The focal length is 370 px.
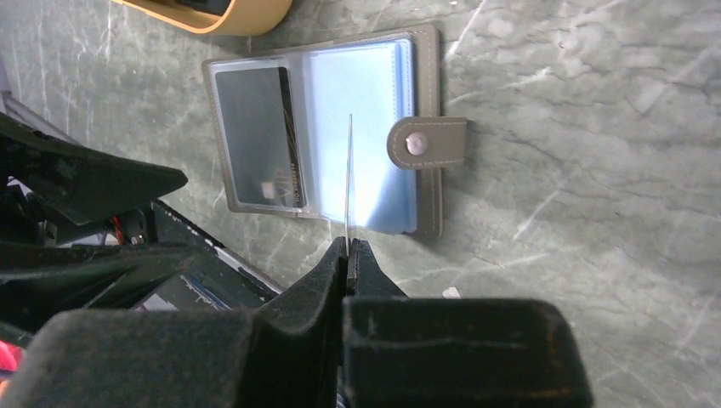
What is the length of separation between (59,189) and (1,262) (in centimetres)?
8.6

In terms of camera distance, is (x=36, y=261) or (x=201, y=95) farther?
(x=201, y=95)

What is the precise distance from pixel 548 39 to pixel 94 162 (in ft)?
0.835

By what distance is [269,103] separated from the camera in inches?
8.65

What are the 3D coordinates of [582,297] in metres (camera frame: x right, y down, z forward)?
(0.097, 0.043, 0.164)

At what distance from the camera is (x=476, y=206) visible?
0.592ft

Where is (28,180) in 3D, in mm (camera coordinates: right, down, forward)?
(-198, -13, 213)

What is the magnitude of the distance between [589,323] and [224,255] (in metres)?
0.278

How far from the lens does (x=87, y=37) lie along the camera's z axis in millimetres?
354

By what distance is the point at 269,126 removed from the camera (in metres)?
0.225

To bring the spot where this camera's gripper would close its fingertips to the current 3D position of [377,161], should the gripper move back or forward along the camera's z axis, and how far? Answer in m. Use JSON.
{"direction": "forward", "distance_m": 0.043}

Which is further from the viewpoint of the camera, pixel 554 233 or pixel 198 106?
pixel 198 106

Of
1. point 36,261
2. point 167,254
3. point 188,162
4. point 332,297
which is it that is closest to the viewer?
point 332,297

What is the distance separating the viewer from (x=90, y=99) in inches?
15.32

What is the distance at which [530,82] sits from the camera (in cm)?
15.2

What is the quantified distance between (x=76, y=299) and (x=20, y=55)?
464mm

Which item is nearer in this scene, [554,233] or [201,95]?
[554,233]

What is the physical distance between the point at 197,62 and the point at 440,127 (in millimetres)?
202

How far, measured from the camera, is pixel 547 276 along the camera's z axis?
0.171m

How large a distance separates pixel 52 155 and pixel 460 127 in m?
0.228

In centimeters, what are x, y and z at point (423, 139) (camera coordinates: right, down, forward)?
(2.4, -2.7, 15.7)

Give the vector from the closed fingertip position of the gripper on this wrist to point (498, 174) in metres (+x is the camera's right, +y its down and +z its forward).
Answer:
(0.066, -0.031, 0.021)

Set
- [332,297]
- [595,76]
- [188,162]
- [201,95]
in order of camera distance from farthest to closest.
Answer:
[188,162] → [201,95] → [595,76] → [332,297]

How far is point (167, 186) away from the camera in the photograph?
257 mm

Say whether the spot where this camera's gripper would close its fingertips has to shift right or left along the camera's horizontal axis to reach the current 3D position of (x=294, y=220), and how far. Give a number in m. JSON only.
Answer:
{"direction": "left", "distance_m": 0.045}

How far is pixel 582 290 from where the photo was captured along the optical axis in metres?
0.164

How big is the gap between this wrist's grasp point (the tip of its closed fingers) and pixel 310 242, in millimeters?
113
